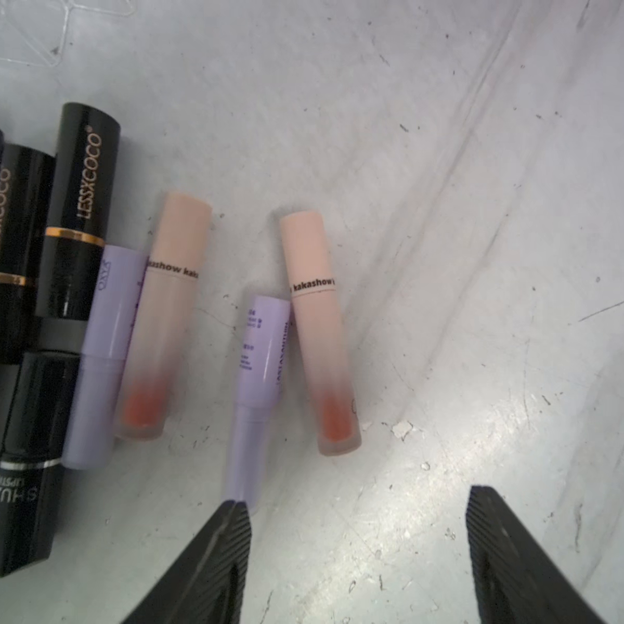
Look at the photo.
Does the black lipstick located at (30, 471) fall inside the left half of the frame? -> yes
Is a leftward move in the image the correct choice for getting from the beige tube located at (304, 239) to the black lipstick? -> yes
